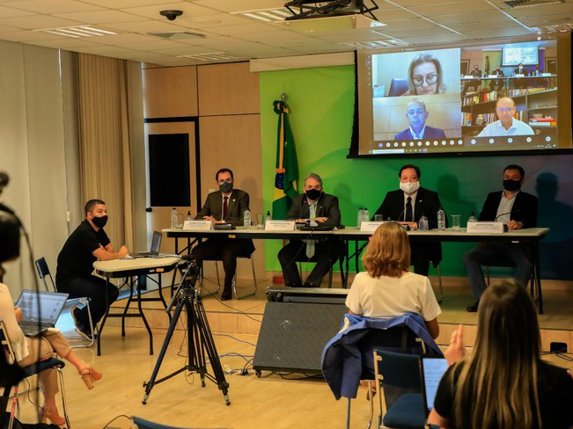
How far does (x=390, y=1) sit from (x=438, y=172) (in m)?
3.07

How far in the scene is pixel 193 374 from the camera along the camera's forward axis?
19.3 ft

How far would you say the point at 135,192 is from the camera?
9.92 meters

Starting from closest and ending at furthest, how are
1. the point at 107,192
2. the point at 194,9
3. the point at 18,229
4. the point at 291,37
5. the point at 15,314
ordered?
the point at 18,229
the point at 15,314
the point at 194,9
the point at 291,37
the point at 107,192

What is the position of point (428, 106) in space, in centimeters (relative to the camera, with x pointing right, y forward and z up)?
(157, 859, 120)

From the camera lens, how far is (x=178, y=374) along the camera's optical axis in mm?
5686

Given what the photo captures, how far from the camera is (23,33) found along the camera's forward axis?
24.1 feet

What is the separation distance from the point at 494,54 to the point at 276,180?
2859 mm

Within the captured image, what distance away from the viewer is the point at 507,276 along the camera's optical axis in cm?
850

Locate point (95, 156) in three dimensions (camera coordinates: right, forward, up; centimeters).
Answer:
(-226, 911, 68)

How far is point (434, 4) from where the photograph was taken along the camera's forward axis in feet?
20.6

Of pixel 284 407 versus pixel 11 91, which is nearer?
pixel 284 407

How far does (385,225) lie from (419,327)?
57 centimetres

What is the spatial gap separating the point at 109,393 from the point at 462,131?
4903 millimetres

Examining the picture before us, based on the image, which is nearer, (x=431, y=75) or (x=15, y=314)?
(x=15, y=314)

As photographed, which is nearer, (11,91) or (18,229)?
(18,229)

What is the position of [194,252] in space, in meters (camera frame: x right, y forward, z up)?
(-0.96, 8.04, -0.40)

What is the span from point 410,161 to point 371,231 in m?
2.04

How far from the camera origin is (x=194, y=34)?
7.54m

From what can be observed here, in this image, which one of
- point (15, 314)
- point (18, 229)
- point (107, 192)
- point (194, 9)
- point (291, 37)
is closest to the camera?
point (18, 229)

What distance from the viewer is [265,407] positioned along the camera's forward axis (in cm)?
509

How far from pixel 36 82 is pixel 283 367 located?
458 cm

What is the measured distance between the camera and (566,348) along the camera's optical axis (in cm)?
612
